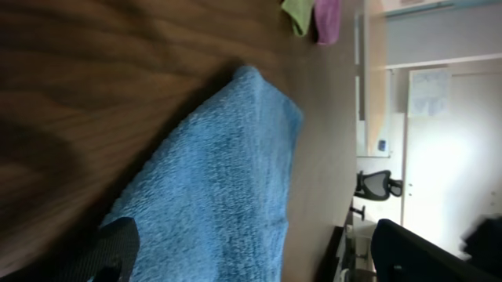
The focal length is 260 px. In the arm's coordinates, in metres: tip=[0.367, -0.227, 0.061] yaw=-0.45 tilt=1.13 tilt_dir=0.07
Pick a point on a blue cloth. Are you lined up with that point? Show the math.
Blue cloth: pixel (202, 200)
Spot straight below the gripper: (133, 208)
Error right in the image ≈ 0.046 m
Error up in the image ≈ -0.003 m
Image right, in the arm's axes = (cos(yaw), sin(yaw)) = (cos(-0.45), sin(-0.45)) = (0.900, -0.435)
Image up, in the arm's axes = (-sin(yaw), cos(yaw)) = (0.435, 0.900)
Move = error right * image right + error up * image up = 0.046 * (0.900, -0.435) + (-0.003) * (0.435, 0.900) = (0.040, -0.023) m
Target = tip + move = (0.367, -0.227) + (0.040, -0.023) = (0.407, -0.250) m
Distance to move = sqrt(0.040^2 + (-0.023)^2) = 0.046 m
Lined up (within 0.02 m)? 0.046 >= 0.02, so no
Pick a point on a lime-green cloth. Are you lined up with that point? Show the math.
Lime-green cloth: pixel (302, 22)
Spot straight below the gripper: (133, 208)
Error right in the image ≈ 0.225 m
Error up in the image ≈ 0.189 m
Image right, in the arm's axes = (cos(yaw), sin(yaw)) = (cos(-0.45), sin(-0.45)) = (0.900, -0.435)
Image up, in the arm's axes = (-sin(yaw), cos(yaw)) = (0.435, 0.900)
Move = error right * image right + error up * image up = 0.225 * (0.900, -0.435) + 0.189 * (0.435, 0.900) = (0.285, 0.072) m
Target = tip + move = (0.367, -0.227) + (0.285, 0.072) = (0.652, -0.155) m
Distance to move = sqrt(0.285^2 + 0.072^2) = 0.294 m
Lined up (within 0.02 m)? 0.294 >= 0.02, so no
